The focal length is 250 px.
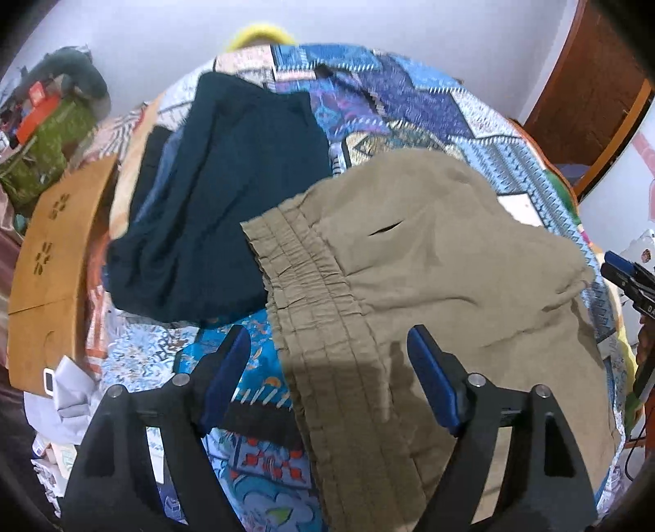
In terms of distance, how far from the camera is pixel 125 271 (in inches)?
7.07

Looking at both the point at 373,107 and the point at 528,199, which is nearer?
the point at 528,199

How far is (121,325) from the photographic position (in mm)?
234

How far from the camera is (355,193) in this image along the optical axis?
20.9cm

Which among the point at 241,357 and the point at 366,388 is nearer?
the point at 241,357

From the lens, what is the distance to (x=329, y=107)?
1.357ft

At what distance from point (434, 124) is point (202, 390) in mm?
521

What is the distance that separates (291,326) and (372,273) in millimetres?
63

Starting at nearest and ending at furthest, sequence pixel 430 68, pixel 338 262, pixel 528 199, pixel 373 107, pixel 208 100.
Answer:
pixel 338 262 < pixel 208 100 < pixel 528 199 < pixel 373 107 < pixel 430 68

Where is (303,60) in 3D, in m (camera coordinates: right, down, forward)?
(-0.054, -0.445, 0.419)

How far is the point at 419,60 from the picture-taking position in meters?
1.068

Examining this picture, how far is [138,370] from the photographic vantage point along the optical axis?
19.6 centimetres

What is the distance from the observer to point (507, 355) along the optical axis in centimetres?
13.2

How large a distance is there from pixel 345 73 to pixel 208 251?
18.09 inches

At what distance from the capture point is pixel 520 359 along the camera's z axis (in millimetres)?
127

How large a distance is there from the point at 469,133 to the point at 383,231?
1.268 feet

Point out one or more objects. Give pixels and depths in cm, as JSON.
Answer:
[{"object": "quilt", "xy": [409, 102], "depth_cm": 42.0}]

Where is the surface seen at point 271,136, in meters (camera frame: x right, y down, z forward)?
(-0.073, -0.162, 0.287)
